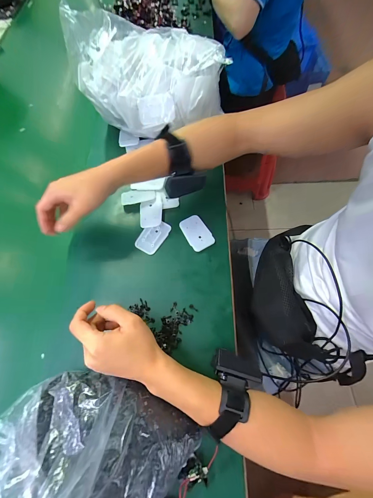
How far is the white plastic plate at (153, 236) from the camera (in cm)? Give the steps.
Opposite edges: (163, 221), (143, 252)
Physical size ≈ 6.8 cm
Apparent size = √((163 - 143)² + (252 - 221)²) = 37 px
Focal length ≈ 230 px
Depth = focal length · physical size / apparent size = 230 · 6.8 / 37 = 42.3 cm
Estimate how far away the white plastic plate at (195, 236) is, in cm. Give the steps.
Opposite edges: (188, 217), (206, 248)
Physical size ≈ 6.7 cm
Apparent size = √((206 - 188)² + (248 - 217)²) = 36 px
Depth = focal length · physical size / apparent size = 230 · 6.7 / 36 = 42.8 cm
